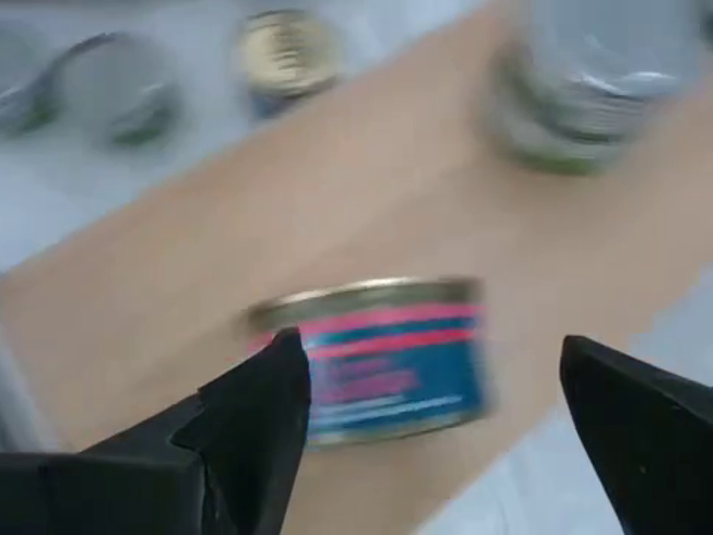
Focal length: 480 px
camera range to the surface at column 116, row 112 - 40 cm
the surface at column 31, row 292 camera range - 23 cm
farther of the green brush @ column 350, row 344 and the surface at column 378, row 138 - Green brush not found
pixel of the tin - column 388, row 378
